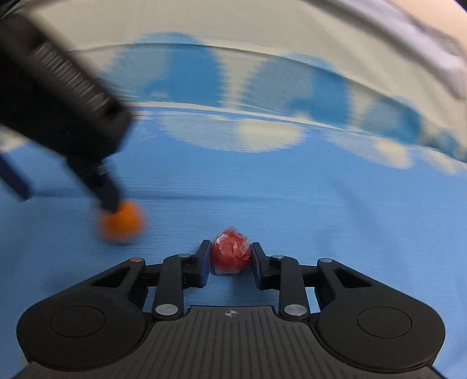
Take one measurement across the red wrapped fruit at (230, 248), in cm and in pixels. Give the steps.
Actual size ≈ 3.0 cm
Endpoints: (230, 227), (231, 274)
Size in pixels = √((231 − 230)² + (274 − 227)²) = 47 px
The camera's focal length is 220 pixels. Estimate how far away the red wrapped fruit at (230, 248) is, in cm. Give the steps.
Distance from the camera = focal length × actual size / size in pixels = 220 × 3.0 / 47 = 14.0 cm
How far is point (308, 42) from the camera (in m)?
0.35
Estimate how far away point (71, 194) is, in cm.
20.2
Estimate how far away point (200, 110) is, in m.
0.40
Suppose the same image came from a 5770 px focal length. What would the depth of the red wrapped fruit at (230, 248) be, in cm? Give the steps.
Distance from the camera = focal length × actual size / size in pixels = 5770 × 3.0 / 47 = 368.3 cm
